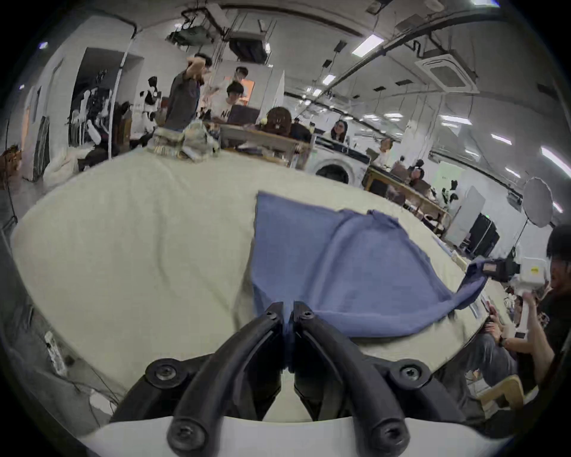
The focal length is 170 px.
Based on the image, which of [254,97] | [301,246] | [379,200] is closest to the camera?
[301,246]

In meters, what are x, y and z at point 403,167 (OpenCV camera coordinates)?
(1.520, -0.803, 1.760)

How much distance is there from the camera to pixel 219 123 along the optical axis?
1295 millimetres

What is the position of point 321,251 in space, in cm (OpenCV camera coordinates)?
(5.6, 3.4, 25.6)

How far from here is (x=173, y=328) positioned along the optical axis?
122 millimetres

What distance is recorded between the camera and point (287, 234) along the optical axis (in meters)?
0.27

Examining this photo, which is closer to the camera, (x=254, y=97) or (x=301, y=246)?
(x=301, y=246)

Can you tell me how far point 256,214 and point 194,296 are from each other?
0.19m

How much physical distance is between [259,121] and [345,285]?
57.69 inches

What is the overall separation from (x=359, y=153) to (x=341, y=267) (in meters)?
1.50

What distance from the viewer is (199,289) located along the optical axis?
6.69 inches

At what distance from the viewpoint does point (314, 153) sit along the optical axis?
1401 millimetres

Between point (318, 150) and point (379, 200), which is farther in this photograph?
point (318, 150)

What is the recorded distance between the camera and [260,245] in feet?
0.77

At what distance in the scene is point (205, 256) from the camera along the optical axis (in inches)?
8.32

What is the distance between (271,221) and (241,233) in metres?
0.06

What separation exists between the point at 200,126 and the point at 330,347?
857mm

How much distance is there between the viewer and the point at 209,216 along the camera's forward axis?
28.8 cm

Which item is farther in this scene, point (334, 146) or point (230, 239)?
point (334, 146)

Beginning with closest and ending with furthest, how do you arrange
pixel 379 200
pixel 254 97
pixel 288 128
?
1. pixel 379 200
2. pixel 288 128
3. pixel 254 97

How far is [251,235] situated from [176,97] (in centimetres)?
165.6

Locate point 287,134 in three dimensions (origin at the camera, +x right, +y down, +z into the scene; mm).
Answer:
(17, -829, 1341)

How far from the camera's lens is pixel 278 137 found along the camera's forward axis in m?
1.35
